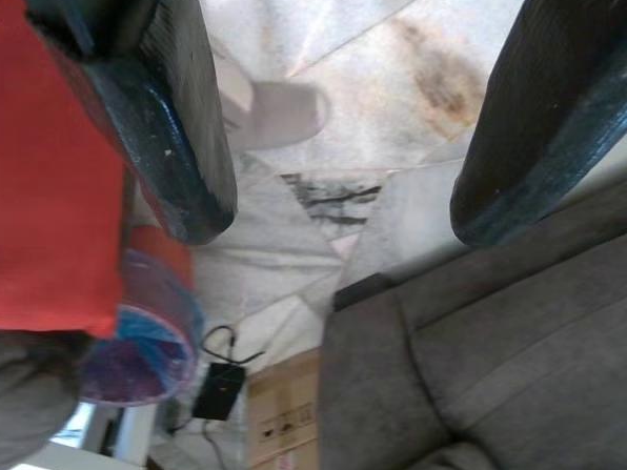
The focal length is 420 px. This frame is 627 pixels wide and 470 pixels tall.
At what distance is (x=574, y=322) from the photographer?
0.626m

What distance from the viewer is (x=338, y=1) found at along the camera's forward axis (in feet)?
2.119

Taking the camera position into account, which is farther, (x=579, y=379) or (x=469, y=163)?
(x=579, y=379)

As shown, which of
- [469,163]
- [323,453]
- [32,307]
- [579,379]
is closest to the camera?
[469,163]

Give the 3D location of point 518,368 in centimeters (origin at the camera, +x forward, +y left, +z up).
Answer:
(62.9, -31.1, -20.4)

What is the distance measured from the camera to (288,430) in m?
0.976

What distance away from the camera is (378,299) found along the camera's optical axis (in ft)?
2.918

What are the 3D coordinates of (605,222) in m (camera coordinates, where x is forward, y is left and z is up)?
(0.770, -0.545, 0.024)

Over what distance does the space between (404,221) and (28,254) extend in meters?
0.734

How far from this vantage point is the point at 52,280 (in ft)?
0.981

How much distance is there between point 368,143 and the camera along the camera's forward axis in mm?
788

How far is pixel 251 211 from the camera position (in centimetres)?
85.0

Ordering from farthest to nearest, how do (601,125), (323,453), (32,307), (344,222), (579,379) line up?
(344,222) → (323,453) → (579,379) → (32,307) → (601,125)

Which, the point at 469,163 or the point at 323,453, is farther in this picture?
the point at 323,453

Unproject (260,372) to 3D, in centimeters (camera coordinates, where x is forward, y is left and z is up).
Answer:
(114.4, 14.7, -38.2)

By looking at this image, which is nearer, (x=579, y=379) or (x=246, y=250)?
(x=579, y=379)

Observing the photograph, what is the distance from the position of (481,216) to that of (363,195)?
2.535ft

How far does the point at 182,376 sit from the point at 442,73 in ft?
2.320

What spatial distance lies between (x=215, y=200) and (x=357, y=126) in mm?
721

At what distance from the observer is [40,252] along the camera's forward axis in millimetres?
291

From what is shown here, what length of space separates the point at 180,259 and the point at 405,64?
56.7cm

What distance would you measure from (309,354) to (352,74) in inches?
28.09

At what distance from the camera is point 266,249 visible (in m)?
0.910
